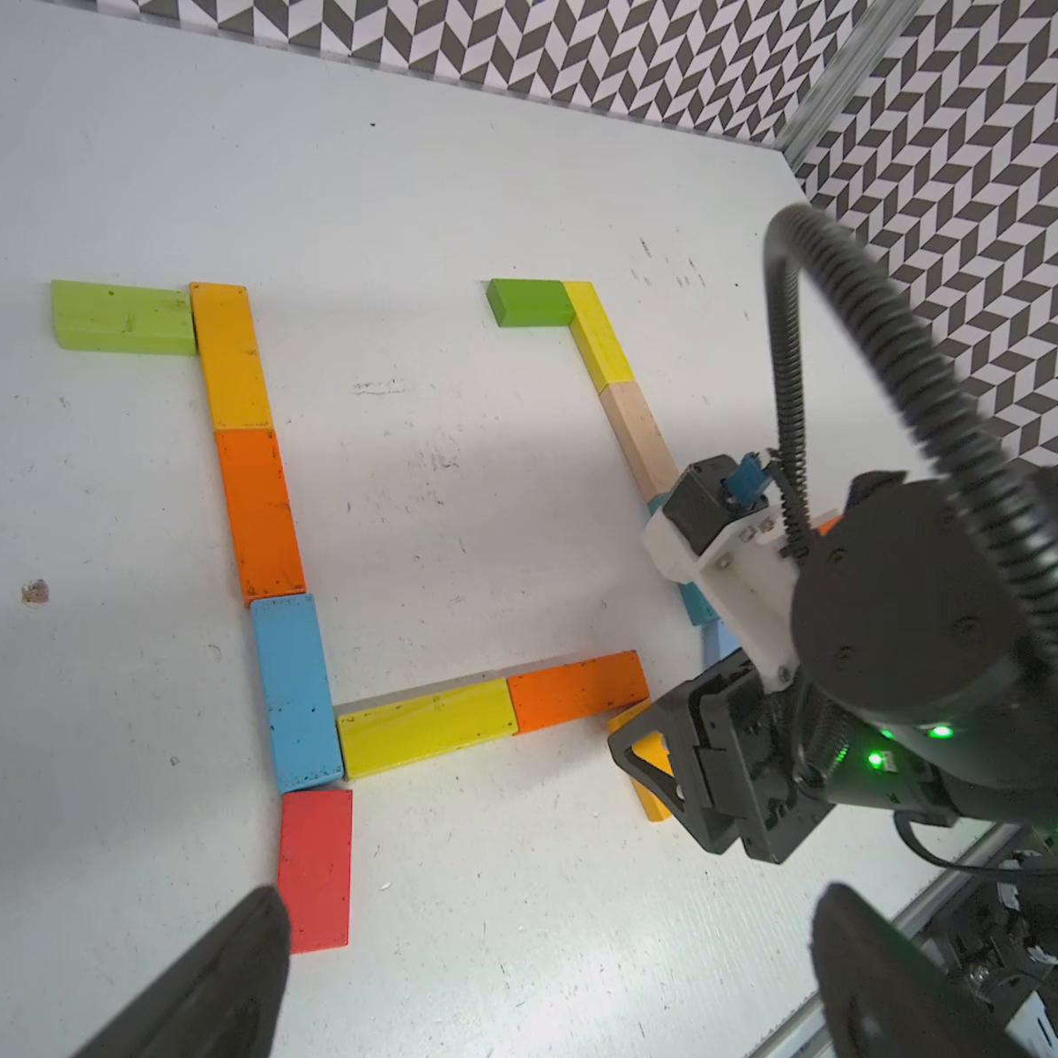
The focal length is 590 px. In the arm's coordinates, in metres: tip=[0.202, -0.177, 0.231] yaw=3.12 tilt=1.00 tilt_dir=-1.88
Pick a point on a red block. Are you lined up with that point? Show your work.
Red block: at (316, 868)
Spot straight below the gripper: (335, 889)
Offset right in the image ≈ -0.009 m
Offset up in the image ≈ 0.008 m
Image right, in the arm's axes = (cos(yaw), sin(yaw)) = (cos(3.12), sin(3.12)) = (-1.000, 0.022)
Image up, in the arm's axes = (-sin(yaw), cos(yaw)) = (-0.022, -1.000)
Move = offset right × image right + offset up × image up = -0.009 × (-1.000, 0.022) + 0.008 × (-0.022, -1.000) = (0.009, -0.008) m
Target = tip + move = (0.202, -0.177) + (0.009, -0.008) = (0.211, -0.185) m
Distance to move = √(0.009² + (-0.008)²) = 0.012 m
Lined up (within 0.02 m)? 0.012 < 0.02, so yes
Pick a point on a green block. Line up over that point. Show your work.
Green block: at (124, 316)
Spot straight below the gripper: (335, 889)
Offset right in the image ≈ -0.144 m
Offset up in the image ≈ 0.252 m
Image right, in the arm's axes = (cos(yaw), sin(yaw)) = (cos(3.12), sin(3.12)) = (-1.000, 0.022)
Image up, in the arm's axes = (-sin(yaw), cos(yaw)) = (-0.022, -1.000)
Move = offset right × image right + offset up × image up = -0.144 × (-1.000, 0.022) + 0.252 × (-0.022, -1.000) = (0.138, -0.255) m
Target = tip + move = (0.202, -0.177) + (0.138, -0.255) = (0.340, -0.432) m
Distance to move = √(0.138² + (-0.255)²) = 0.290 m
Lined up to begin with (within 0.02 m)? 0.290 ≥ 0.02, so no
